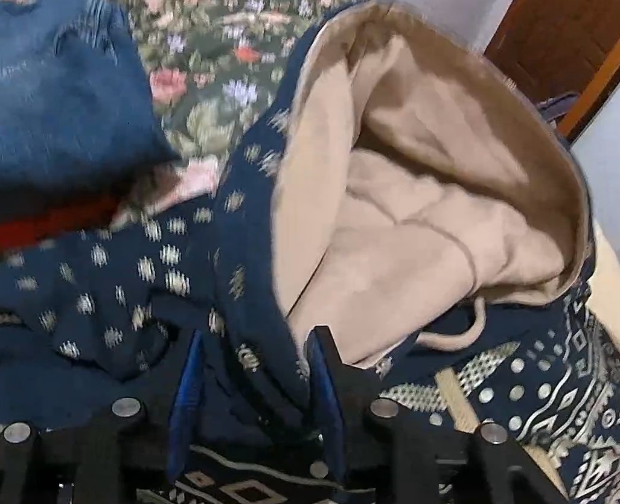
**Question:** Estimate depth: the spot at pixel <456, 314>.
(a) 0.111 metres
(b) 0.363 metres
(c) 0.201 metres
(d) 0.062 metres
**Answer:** c

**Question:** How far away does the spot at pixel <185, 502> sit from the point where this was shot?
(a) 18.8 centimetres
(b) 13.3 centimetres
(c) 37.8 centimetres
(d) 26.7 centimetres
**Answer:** b

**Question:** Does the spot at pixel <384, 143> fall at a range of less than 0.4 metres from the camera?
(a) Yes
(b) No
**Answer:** a

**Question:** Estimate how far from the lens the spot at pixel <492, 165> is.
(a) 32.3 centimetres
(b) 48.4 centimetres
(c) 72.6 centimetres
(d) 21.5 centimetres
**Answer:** d

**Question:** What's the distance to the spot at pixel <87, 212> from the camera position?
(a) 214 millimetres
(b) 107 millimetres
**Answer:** a

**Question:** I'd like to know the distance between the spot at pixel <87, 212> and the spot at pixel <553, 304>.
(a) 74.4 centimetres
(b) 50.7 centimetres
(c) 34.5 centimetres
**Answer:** c

